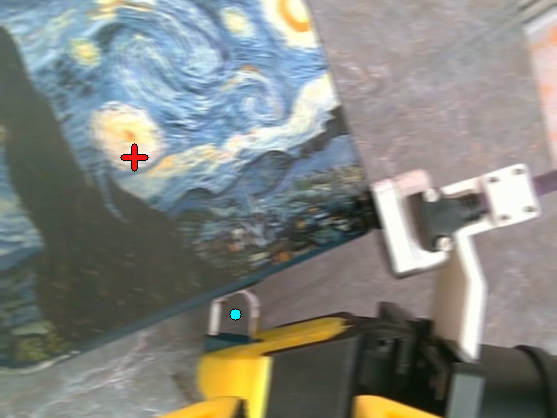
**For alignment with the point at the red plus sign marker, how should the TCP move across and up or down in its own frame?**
I'd say 5.6 cm to the left and 3.9 cm up.

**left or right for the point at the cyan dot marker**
Left, judging by the image.

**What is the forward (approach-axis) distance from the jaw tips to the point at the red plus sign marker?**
Estimated 7.5 cm.

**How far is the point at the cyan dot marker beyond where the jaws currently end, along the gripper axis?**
Something like 13.3 cm.

